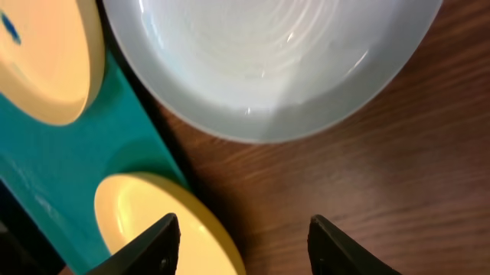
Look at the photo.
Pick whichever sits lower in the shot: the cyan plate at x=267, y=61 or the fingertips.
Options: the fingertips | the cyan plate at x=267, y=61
the fingertips
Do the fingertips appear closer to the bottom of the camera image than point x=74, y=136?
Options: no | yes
yes
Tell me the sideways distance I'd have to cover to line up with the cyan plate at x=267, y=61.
Right by 0.6in.
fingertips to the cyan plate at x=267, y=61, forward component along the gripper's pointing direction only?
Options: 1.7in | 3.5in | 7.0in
3.5in
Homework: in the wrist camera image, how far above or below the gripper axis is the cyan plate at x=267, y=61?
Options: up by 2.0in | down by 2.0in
up by 2.0in
